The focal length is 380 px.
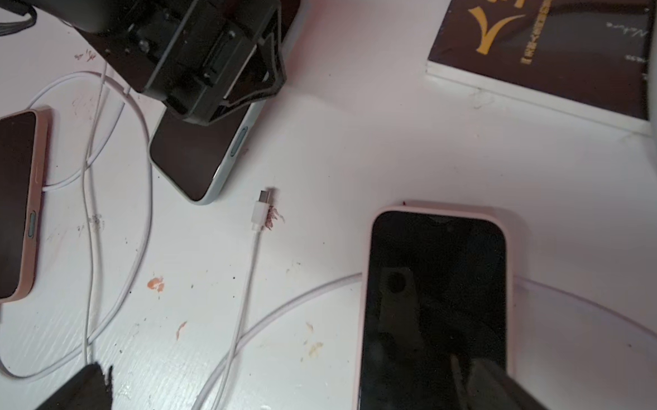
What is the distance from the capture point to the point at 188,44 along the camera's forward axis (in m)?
0.15

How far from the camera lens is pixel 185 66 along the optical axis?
0.16 metres

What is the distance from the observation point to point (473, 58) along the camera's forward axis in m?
0.24

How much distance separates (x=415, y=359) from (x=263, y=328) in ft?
0.29

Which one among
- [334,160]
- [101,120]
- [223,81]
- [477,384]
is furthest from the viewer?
[101,120]

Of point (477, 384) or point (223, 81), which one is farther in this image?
point (223, 81)

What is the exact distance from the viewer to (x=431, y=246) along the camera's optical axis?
21.9 cm

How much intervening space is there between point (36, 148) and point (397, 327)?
11.99 inches

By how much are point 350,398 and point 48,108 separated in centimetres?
32.9

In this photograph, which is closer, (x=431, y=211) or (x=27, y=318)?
(x=431, y=211)

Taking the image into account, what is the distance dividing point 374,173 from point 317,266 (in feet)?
0.22

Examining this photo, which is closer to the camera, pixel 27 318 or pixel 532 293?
pixel 532 293

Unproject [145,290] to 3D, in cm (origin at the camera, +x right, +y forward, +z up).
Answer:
(-12.9, 25.4, -5.5)

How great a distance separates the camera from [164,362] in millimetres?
242

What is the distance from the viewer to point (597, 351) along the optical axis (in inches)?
8.37

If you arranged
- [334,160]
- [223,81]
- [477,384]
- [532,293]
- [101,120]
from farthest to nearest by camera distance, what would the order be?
[101,120], [334,160], [532,293], [223,81], [477,384]

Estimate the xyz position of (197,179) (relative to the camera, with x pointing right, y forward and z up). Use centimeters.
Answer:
(-9.2, 25.2, 1.7)

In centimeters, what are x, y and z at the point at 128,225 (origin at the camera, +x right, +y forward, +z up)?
(-15.0, 26.7, -1.4)

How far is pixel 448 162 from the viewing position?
24.3cm

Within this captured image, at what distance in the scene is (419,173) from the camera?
244mm

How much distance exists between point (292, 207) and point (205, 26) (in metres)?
0.13

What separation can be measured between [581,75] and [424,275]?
0.14 meters

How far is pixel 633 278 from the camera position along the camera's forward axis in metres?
0.22
